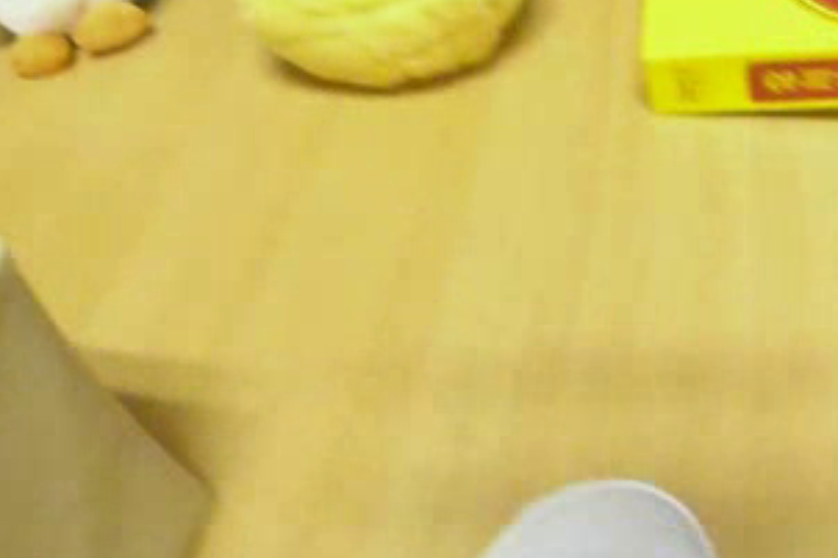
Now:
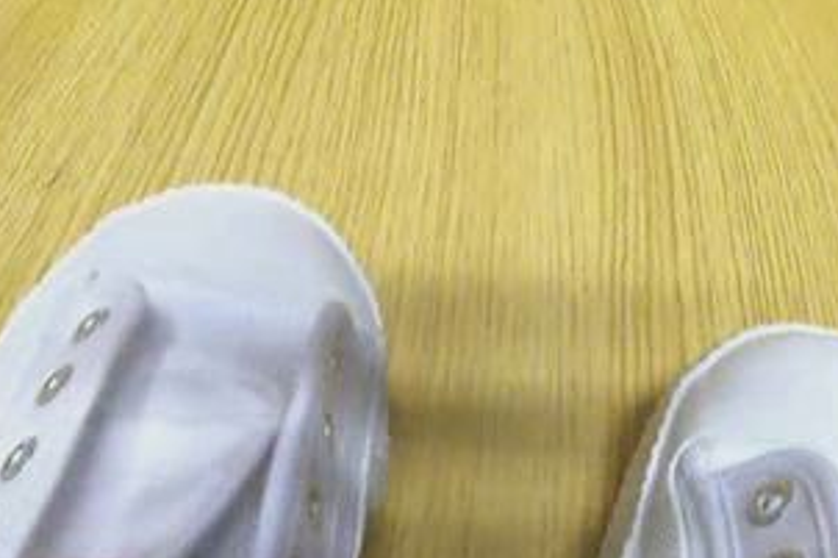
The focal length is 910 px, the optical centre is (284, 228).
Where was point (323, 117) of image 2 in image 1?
[667, 366]
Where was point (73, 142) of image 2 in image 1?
[470, 397]
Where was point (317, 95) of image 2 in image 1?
[660, 344]
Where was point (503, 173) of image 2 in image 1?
[806, 411]
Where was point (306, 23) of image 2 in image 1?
[644, 266]
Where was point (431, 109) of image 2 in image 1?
[750, 352]
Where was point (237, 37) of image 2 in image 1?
[588, 284]
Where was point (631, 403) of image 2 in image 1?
out of view
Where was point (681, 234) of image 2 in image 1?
out of view
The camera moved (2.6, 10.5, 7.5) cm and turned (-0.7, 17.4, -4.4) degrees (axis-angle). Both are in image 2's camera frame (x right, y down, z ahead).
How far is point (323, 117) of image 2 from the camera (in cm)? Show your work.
Same point in image 1: (667, 366)
Lens distortion: too large to triangulate
Depth ≈ 28.5 cm
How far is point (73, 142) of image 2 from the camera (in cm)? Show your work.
Same point in image 1: (470, 397)
Lens distortion: too large to triangulate
Depth ≈ 28.3 cm
